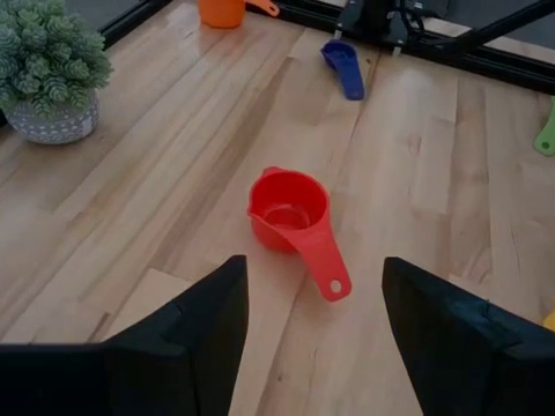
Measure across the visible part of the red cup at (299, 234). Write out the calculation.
Physical span ≈ 6.9 cm
Edge pixels: (263, 244), (330, 226)
Span in pixels = √((330 − 263)² + (244 − 226)²) = 69 px
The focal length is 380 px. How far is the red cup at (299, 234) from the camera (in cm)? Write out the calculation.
Depth = focal length × physical span ÷ span in pixels = 380 × 6.9 ÷ 69 = 38.0 cm
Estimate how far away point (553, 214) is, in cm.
45.7
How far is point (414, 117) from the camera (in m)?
0.55
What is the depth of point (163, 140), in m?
0.45
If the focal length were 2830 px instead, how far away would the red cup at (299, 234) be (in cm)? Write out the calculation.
Depth = focal length × physical span ÷ span in pixels = 2830 × 6.9 ÷ 69 = 283.0 cm
